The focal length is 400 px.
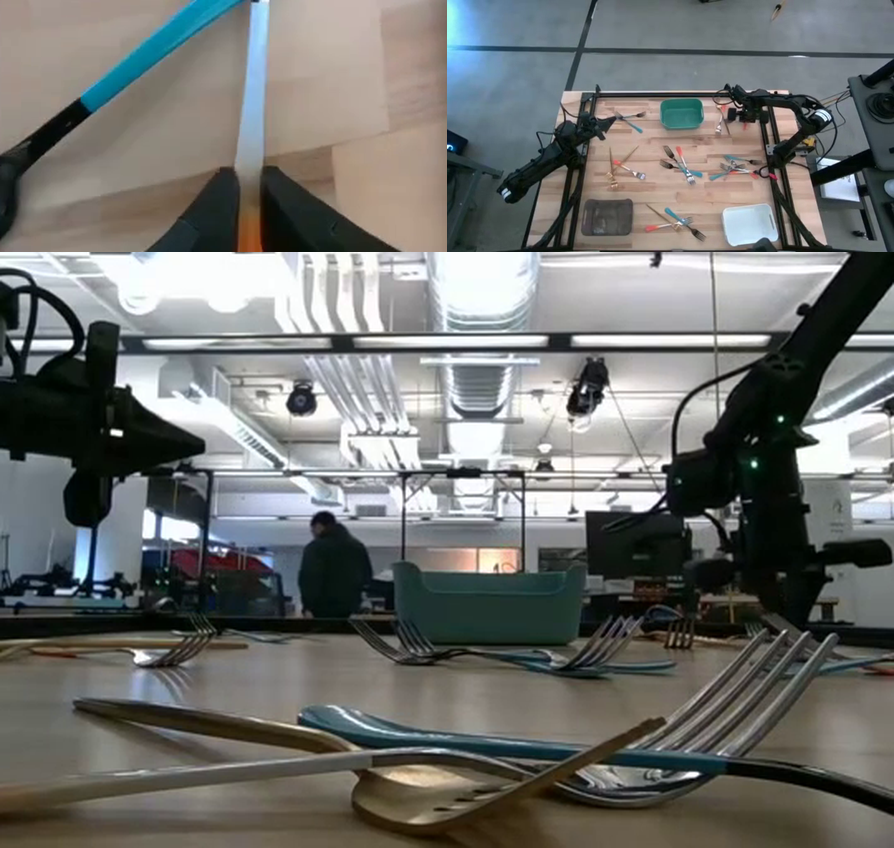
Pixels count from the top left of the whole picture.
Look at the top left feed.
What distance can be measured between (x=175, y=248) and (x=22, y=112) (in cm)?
5.7

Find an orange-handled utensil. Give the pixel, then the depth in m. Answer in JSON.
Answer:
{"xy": [250, 122], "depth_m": 0.107}

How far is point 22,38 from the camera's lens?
3.69 inches

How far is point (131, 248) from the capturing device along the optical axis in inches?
4.28

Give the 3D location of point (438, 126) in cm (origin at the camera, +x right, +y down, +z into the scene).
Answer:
(6.1, 0.0, 11.6)

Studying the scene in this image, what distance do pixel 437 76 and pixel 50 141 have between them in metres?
0.104

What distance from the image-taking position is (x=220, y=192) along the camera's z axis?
8.8 centimetres

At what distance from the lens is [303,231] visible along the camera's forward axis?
0.236 feet

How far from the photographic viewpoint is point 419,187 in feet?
0.390

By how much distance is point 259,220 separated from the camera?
0.105 metres

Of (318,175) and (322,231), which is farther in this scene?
(318,175)

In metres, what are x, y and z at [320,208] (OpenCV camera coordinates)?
(0.019, 0.016, 0.081)

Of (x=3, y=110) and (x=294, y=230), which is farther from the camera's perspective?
(x=3, y=110)

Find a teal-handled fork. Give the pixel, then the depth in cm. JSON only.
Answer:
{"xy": [71, 122], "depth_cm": 9.8}

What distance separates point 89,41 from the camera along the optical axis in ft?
0.316

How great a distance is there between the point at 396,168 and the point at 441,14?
44mm

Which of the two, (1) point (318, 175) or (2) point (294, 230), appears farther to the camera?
(1) point (318, 175)

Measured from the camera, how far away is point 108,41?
0.318ft

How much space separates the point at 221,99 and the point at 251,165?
0.76 inches
